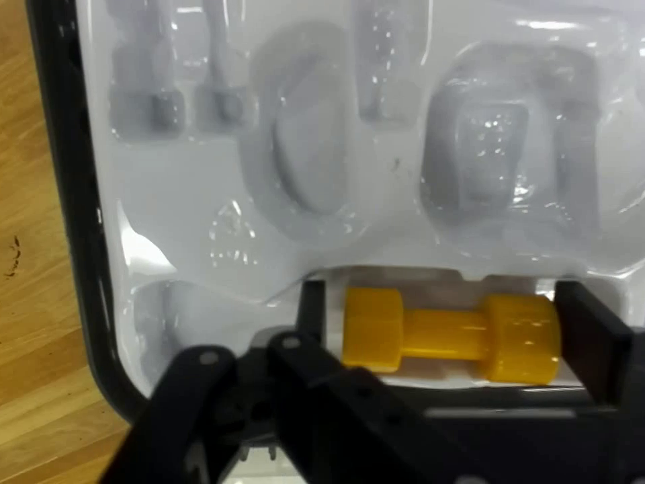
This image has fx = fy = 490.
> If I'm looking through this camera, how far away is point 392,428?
8.3 centimetres.
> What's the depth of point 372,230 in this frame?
14.9 centimetres.
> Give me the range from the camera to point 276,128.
15.6 centimetres.
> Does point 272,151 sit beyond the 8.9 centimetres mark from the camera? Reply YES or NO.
YES.
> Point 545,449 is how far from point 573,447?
0.5 centimetres.
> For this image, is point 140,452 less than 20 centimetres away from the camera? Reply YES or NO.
YES.
